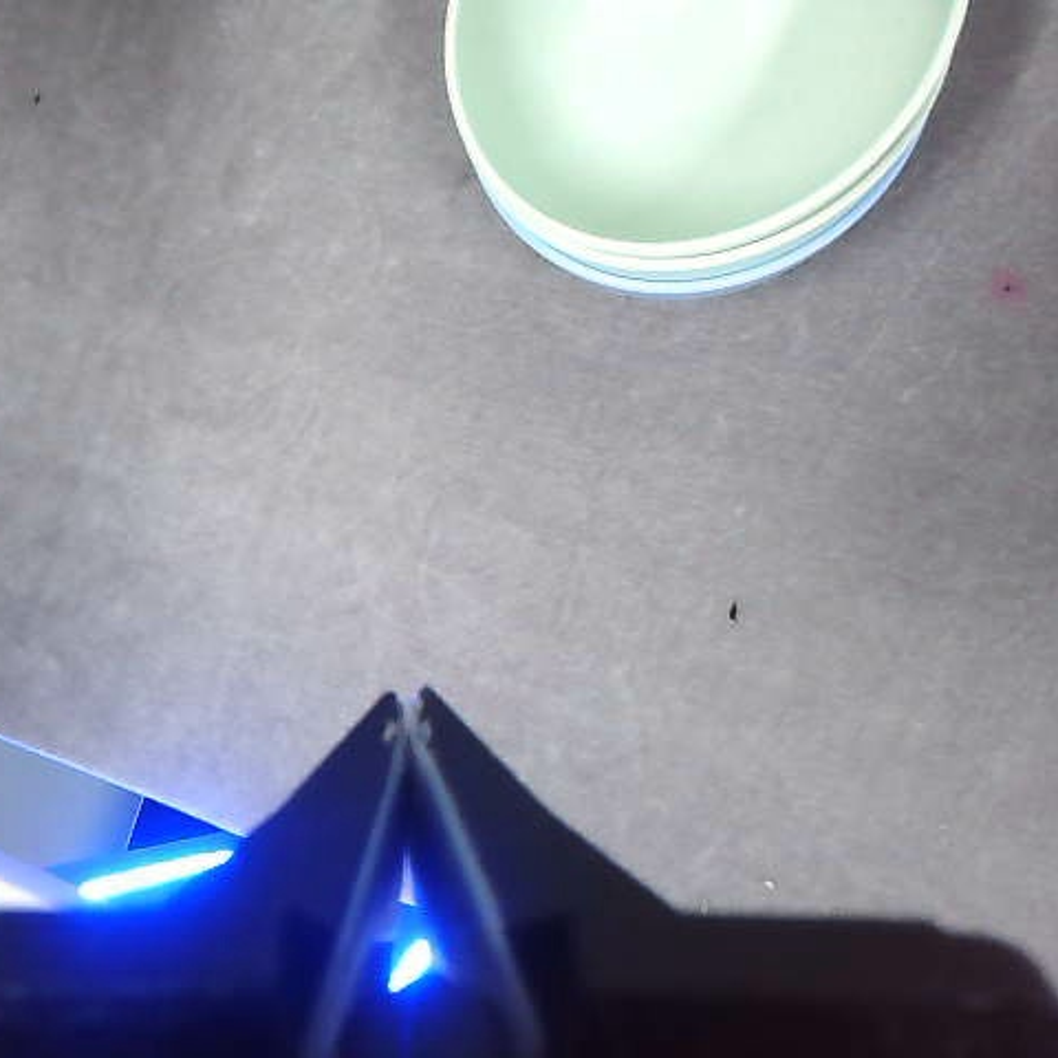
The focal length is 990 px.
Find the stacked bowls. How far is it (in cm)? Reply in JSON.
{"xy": [706, 133], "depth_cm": 33.9}
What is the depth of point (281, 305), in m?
0.382
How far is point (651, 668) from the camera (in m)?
0.336
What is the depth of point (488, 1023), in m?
0.082
